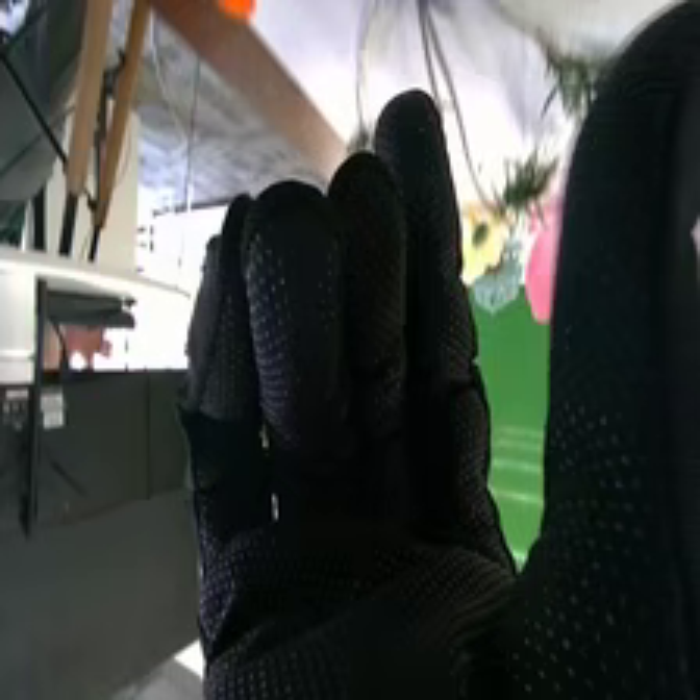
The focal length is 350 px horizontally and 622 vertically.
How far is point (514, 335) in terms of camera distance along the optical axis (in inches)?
52.52

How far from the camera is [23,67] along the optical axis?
648mm

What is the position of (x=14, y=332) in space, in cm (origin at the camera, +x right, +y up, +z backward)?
(-52.3, 1.3, -54.0)

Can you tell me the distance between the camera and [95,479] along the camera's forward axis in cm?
65.3

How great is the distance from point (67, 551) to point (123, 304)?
264 millimetres

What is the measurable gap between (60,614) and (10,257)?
0.343m

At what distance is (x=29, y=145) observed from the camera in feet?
2.235

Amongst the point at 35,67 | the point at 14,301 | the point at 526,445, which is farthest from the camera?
the point at 526,445

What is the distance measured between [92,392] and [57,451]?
0.076m

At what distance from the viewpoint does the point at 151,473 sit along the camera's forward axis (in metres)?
0.721

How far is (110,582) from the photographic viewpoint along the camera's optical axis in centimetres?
65.2

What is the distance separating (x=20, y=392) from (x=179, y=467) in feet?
0.903

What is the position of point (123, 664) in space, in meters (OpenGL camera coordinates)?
(-0.429, -0.332, -0.653)

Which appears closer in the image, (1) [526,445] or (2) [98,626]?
(2) [98,626]

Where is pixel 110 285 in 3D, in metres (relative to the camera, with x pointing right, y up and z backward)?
(-0.431, 0.062, -0.622)

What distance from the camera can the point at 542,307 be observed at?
23.3 centimetres

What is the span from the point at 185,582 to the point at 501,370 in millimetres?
1123

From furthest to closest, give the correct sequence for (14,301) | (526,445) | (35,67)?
(526,445) → (35,67) → (14,301)

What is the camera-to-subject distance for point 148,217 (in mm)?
3205

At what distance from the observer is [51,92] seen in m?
0.683

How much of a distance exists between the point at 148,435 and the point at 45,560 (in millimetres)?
192

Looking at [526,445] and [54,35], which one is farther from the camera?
[526,445]
